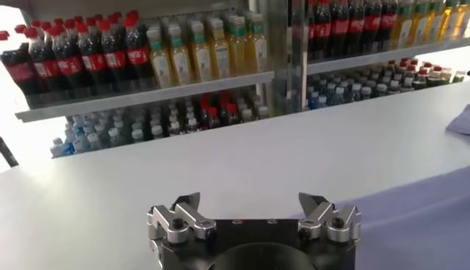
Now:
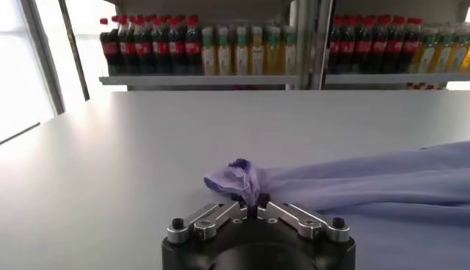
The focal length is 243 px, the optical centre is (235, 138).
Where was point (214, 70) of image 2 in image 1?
[171, 80]
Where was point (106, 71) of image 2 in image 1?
[24, 104]
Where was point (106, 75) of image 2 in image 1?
[26, 109]
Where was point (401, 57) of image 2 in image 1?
[379, 34]
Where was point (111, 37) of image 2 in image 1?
[20, 56]
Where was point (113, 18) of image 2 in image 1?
[18, 30]
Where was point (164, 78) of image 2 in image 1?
[108, 100]
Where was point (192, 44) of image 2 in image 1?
[137, 52]
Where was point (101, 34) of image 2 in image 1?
[3, 55]
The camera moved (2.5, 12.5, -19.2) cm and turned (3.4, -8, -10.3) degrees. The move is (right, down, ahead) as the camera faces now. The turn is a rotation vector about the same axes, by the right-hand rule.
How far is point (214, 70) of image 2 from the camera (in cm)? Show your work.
In image 1: (171, 80)
Lens distortion: small
With the camera's turn undone = (171, 80) rotated by (-3.4, 8, 10.3) degrees = (216, 89)
Disparity in y = 89 - 70 = 19 px
Pixels from centre = 89 - 138 = -49 px
Depth = (focal length * move down - pixels from centre * move ahead) / disparity = (243 * 12.5 - (-49) * (-19.2)) / 19 = (3037.5 - 940.8) / 19 = 2096.7 / 19 = 110.4 cm
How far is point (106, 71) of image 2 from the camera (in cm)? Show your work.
In image 1: (24, 104)
Lens distortion: small
With the camera's turn undone = (24, 104) rotated by (-3.4, 8, 10.3) degrees = (86, 91)
Disparity in x = 86 - 106 = -20 px
Pixels from centre = 86 - 235 = -149 px
Depth = (focal length * move right - pixels from centre * move ahead) / disparity = (243 * 2.5 - (-149) * (-19.2)) / (-20) = (607.5 - 2860.8) / (-20) = -2253.3 / (-20) = 112.7 cm
